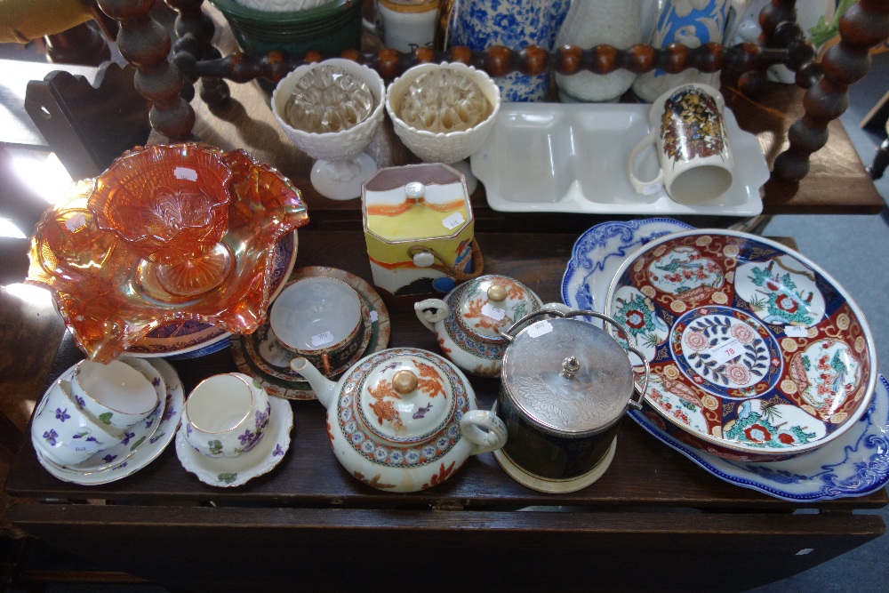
Prompt: Does the gilt rimmed plate at x=744, y=344 fit in 70 cm of space side to side?
[A] Yes [B] No
Response: A

Prompt: Can the hand, opened 36 cm, get around the silver plated biscuit barrel at x=564, y=399?
[A] No [B] Yes
Response: B

Prompt: need distance the gilt rimmed plate at x=744, y=344 to the silver plated biscuit barrel at x=564, y=399
[A] 28 cm [B] 8 cm [C] 12 cm [D] 18 cm
Response: A

Prompt: If I'm looking through this camera, how far away is the gilt rimmed plate at x=744, y=344?
[A] 31 cm [B] 94 cm [C] 163 cm [D] 54 cm
Response: B

